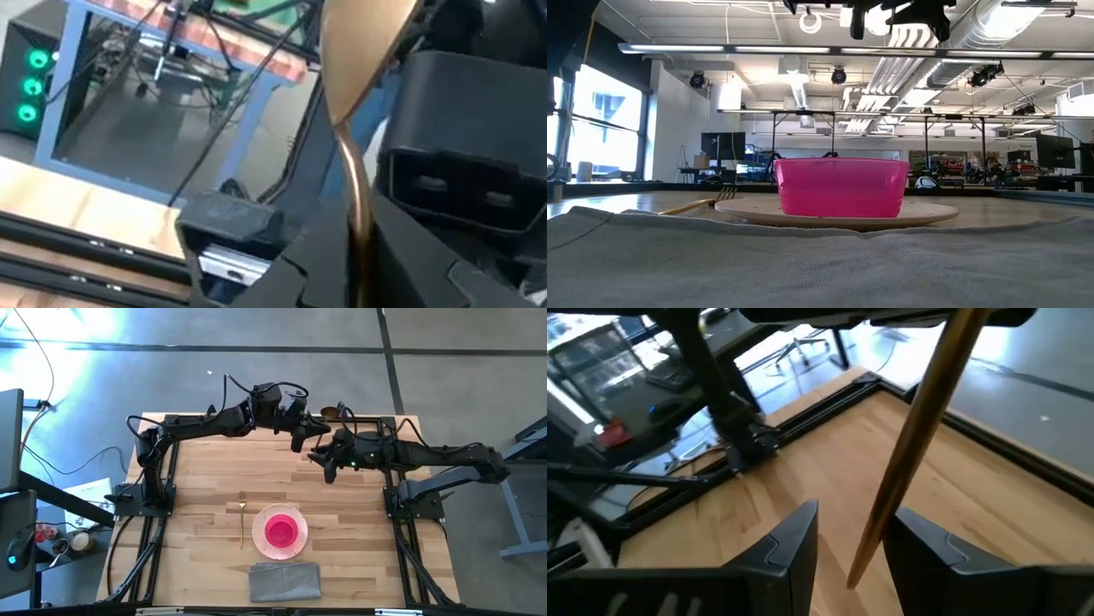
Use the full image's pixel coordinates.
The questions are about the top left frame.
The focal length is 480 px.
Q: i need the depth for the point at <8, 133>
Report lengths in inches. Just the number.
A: 82.3
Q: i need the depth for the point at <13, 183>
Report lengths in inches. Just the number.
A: 25.0
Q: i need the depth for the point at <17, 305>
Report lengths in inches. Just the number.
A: 19.9
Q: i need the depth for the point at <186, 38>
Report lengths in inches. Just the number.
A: 62.2
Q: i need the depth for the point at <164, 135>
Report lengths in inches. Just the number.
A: 93.3
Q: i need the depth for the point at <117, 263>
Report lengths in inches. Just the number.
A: 22.7
